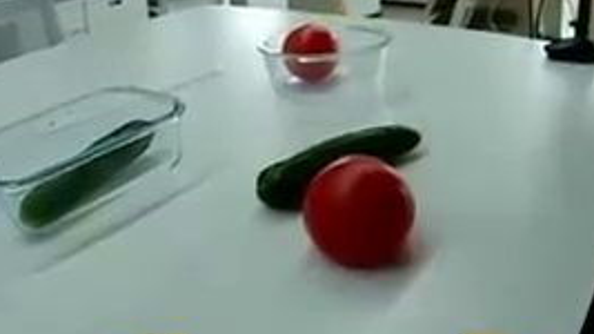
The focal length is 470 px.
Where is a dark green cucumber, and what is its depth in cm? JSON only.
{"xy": [87, 179], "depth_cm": 32.9}
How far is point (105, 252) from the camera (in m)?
0.303
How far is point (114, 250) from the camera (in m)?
0.306
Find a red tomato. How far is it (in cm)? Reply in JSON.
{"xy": [359, 208], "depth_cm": 27.4}
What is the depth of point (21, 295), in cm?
25.1
